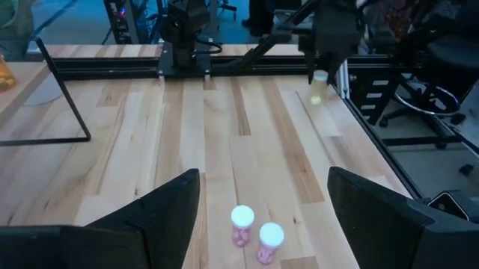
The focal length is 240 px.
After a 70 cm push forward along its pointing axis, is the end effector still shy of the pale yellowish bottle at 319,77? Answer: no
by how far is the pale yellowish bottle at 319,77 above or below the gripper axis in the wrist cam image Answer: up 1.0 cm
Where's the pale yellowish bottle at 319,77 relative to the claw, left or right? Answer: right
